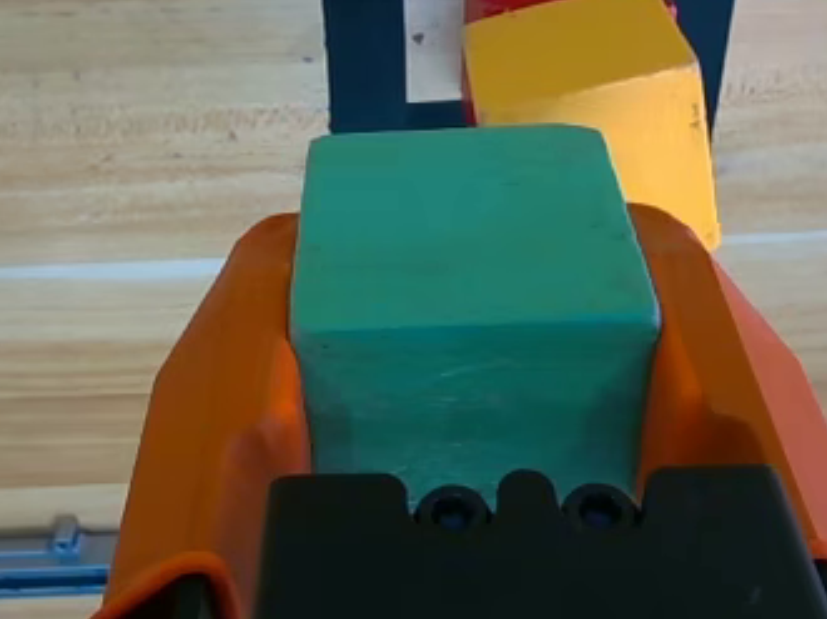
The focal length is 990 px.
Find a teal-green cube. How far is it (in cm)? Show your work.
Location: (469, 294)
Edge pixels: (290, 321), (656, 304)
Span in the image = √((656 - 290)² + (321 - 304)²) = 366 px
Physical span ≈ 4.0 cm
Depth = focal length · physical span / span in the image = 990 · 4.0 / 366 = 10.8 cm
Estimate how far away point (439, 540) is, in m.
0.074
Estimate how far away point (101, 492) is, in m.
0.332
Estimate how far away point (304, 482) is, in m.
0.080
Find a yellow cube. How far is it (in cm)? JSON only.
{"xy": [597, 58], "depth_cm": 17.3}
